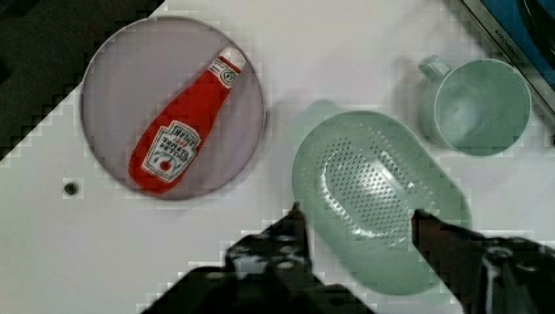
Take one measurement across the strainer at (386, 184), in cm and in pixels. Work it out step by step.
Actual size ≈ 18.2 cm
Edges: (322, 239), (425, 151)
Size in pixels = √((425 − 322)² + (239 − 151)²) = 135 px
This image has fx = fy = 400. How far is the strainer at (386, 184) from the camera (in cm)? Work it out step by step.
Depth = focal length × actual size / size in pixels = 400 × 18.2 / 135 = 53.9 cm
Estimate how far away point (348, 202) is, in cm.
56.1
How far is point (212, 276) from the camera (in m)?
0.103
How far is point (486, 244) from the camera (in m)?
0.130
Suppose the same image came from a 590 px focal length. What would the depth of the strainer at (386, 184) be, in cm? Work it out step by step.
Depth = focal length × actual size / size in pixels = 590 × 18.2 / 135 = 79.5 cm
